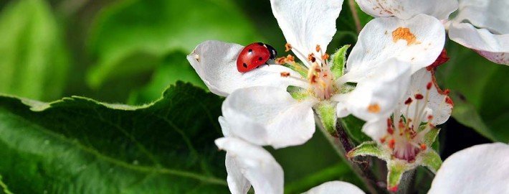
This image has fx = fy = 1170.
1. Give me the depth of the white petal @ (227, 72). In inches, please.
roughly 7.6 inches
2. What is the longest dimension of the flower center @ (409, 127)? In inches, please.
roughly 0.5 inches
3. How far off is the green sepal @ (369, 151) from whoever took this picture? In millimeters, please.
roughly 177 millimeters
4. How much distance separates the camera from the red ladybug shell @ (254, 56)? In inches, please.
roughly 7.6 inches
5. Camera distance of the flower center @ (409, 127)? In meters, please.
roughly 0.183 meters
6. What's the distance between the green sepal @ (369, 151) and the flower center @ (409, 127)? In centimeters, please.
roughly 1.0 centimeters
